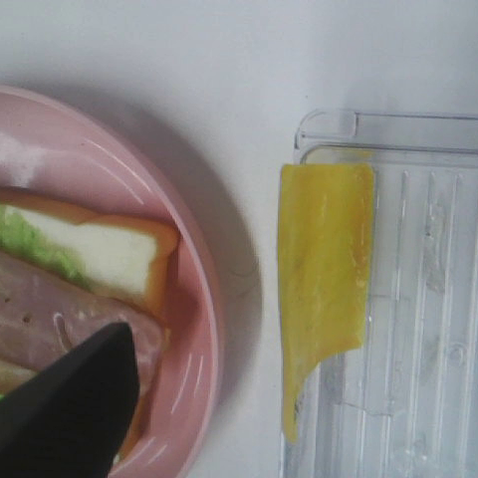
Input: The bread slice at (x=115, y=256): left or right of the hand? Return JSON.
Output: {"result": "left"}
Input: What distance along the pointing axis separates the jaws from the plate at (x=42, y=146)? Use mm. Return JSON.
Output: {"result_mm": 125}
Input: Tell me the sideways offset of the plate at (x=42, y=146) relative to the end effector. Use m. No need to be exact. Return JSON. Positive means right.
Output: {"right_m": -0.11}
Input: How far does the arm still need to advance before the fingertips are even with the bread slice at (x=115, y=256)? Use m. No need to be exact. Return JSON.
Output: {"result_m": 0.09}
